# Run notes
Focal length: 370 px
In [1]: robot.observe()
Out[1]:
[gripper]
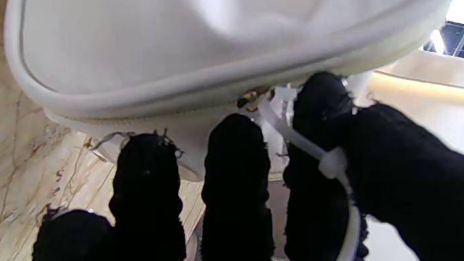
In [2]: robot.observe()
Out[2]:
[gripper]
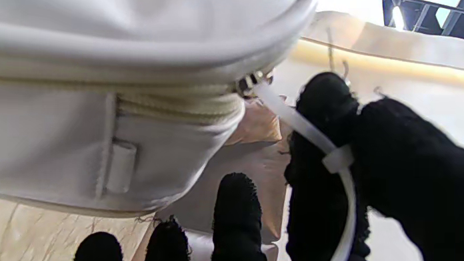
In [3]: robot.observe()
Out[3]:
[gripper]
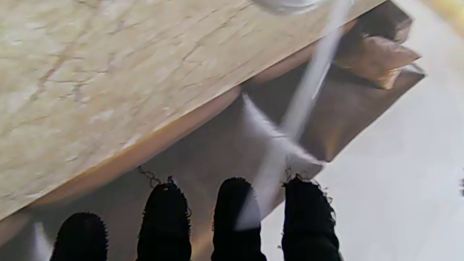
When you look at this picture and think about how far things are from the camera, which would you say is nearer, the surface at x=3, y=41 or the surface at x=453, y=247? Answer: Closer: the surface at x=3, y=41
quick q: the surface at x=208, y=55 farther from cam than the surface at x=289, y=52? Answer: No
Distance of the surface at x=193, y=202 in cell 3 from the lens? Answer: I'd say 20.7 inches.
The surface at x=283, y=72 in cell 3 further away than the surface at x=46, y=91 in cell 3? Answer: Yes
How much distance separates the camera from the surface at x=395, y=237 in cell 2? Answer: Looks like 23.2 inches.
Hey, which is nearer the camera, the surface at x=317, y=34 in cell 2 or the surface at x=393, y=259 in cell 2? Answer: Looks like the surface at x=393, y=259 in cell 2.
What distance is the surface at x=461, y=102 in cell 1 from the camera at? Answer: 39.3 inches from the camera.
